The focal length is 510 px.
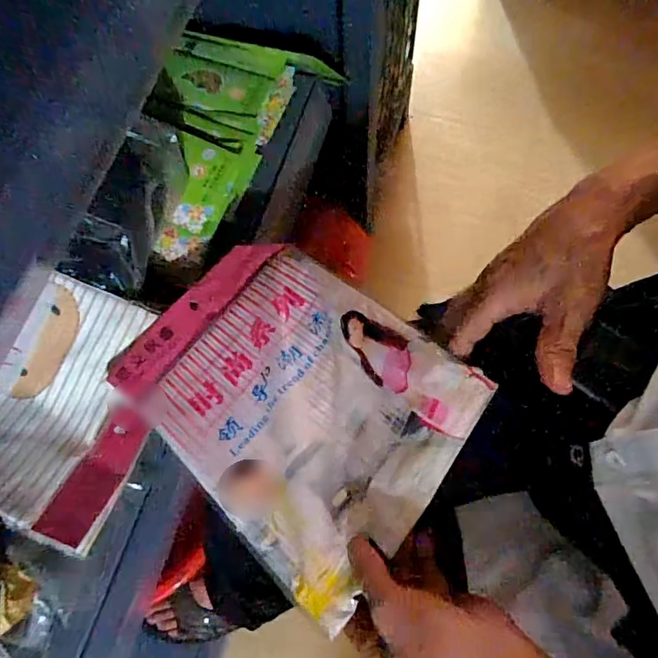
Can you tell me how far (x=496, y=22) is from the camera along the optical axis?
1105 millimetres

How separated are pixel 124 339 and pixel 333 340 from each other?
0.211 m

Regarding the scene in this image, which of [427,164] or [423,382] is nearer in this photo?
[423,382]

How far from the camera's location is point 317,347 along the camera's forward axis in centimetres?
46.1

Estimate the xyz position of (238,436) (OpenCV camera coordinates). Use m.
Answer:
(-0.080, 0.095, 0.452)

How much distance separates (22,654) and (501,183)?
4.078 ft

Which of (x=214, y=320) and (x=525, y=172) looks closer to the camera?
(x=214, y=320)

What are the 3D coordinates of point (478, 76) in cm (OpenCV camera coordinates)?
(34.8, -58.7, 118.3)

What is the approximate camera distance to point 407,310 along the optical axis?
1.275 meters

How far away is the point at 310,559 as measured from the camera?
38.7 centimetres

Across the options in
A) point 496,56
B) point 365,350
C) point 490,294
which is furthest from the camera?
point 496,56

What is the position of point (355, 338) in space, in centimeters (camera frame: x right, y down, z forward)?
(2.2, 0.8, 42.5)

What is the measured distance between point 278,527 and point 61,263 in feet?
1.010

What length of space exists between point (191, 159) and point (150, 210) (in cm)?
10.9

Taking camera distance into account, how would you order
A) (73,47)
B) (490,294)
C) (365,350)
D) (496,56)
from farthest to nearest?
1. (496,56)
2. (73,47)
3. (365,350)
4. (490,294)

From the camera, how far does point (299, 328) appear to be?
478 millimetres

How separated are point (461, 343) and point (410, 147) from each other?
3.290 ft

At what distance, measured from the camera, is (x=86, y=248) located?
0.482 meters

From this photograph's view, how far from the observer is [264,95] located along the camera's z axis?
679 millimetres

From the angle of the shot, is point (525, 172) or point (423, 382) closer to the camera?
point (423, 382)

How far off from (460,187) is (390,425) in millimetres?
1018

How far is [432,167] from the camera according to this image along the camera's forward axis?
50.28 inches

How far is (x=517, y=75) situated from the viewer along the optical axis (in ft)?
3.850
